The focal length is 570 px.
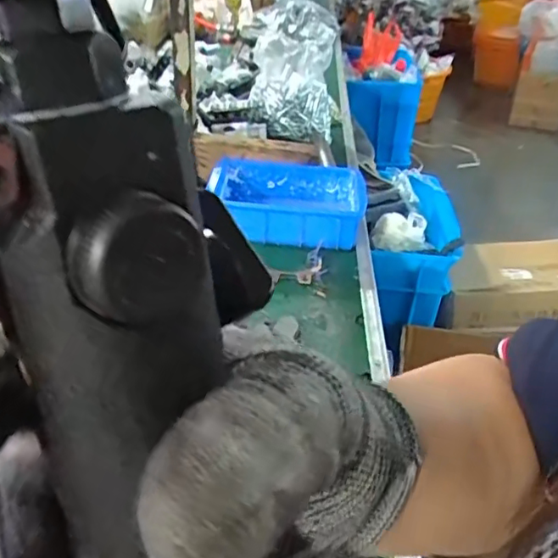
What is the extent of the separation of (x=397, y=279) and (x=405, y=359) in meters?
0.148

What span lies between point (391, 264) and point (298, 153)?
305mm

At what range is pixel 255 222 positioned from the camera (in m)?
0.739

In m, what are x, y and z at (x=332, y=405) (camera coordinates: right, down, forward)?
(0.010, 0.025, 0.110)

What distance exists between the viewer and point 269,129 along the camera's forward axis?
1079mm

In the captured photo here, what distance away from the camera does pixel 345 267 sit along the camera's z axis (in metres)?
0.718

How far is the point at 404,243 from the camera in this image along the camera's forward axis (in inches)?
43.54

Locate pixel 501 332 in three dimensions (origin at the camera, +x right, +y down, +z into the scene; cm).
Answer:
(45.1, 10.9, 115.2)

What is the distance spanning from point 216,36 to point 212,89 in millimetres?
729

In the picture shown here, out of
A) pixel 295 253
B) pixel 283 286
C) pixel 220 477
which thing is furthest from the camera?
pixel 295 253

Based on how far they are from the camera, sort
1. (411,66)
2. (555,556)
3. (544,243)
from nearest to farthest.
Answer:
(555,556)
(544,243)
(411,66)

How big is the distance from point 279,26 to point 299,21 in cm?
6.9

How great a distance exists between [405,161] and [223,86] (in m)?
1.498

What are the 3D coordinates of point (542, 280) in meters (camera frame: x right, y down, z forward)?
(0.541, 0.003, 1.169)

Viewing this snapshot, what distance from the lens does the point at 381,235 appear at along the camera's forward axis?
108.9 centimetres

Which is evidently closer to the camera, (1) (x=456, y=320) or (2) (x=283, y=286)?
(2) (x=283, y=286)

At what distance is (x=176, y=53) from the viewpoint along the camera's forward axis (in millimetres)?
788

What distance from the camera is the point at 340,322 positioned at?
0.641 m

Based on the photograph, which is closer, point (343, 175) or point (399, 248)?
point (343, 175)

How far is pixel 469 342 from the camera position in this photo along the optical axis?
106.7 centimetres

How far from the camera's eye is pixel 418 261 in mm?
1055

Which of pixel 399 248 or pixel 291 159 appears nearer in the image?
pixel 291 159

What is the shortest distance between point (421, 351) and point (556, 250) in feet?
1.528
